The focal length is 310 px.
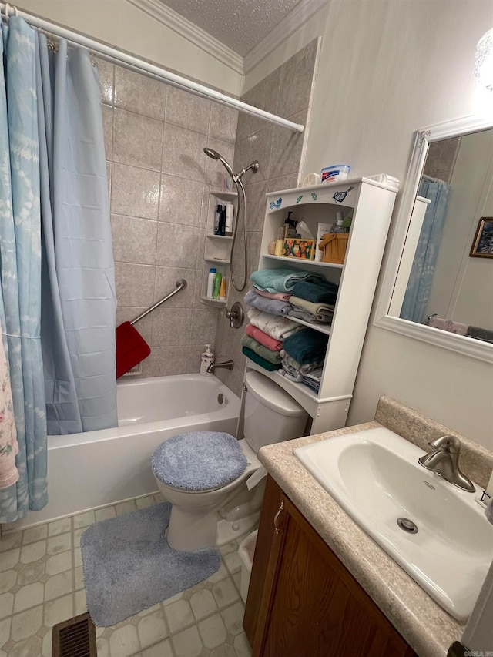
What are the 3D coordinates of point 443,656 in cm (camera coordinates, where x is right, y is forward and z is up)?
(29, 45, -48)

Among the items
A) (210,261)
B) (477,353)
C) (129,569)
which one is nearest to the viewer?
(477,353)

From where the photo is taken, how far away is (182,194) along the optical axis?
2.04 metres

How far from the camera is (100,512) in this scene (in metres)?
1.58

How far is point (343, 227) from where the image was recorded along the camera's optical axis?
117cm

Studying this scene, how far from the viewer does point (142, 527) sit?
1.51 metres

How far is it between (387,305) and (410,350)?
183 millimetres

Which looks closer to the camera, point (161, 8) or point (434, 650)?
point (434, 650)

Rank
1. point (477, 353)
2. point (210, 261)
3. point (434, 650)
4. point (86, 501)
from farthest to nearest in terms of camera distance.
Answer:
point (210, 261) → point (86, 501) → point (477, 353) → point (434, 650)

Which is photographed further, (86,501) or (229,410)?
(229,410)

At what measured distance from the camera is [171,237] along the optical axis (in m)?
2.07

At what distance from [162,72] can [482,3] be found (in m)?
1.02

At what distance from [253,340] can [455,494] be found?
3.06 feet

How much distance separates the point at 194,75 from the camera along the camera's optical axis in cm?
187

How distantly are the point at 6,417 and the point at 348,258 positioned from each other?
1.25 meters

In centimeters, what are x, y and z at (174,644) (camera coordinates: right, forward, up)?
(-26, 109, -112)

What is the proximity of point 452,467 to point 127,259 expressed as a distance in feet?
6.36

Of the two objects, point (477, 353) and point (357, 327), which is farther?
point (357, 327)

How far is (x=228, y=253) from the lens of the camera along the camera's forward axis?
7.35ft

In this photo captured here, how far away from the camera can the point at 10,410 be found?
1058 millimetres

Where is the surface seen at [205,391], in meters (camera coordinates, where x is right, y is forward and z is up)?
(-0.31, 2.34, -0.48)

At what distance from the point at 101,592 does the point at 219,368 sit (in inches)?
54.6

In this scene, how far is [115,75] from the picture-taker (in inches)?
67.4
